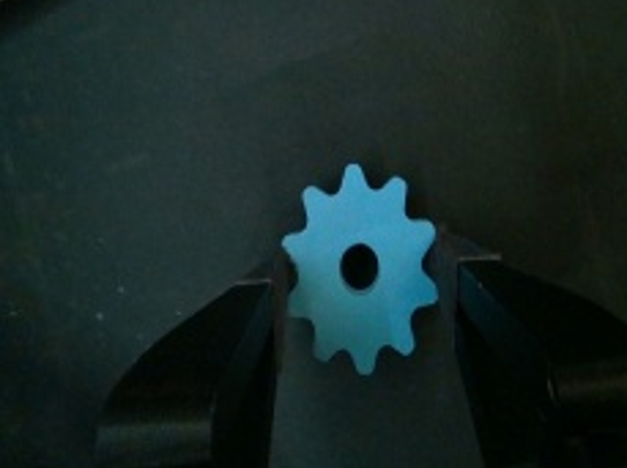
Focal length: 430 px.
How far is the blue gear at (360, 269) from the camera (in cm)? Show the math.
True span ≈ 3.8 cm
Opposite edges: (300, 272), (421, 267)
Span in the image = √((421 − 300)² + (272 − 267)²) = 121 px
Depth = focal length × true span ÷ span in the image = 430 × 3.8 ÷ 121 = 13.5 cm
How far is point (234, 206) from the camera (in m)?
0.16
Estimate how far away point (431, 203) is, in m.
0.15
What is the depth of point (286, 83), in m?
0.15
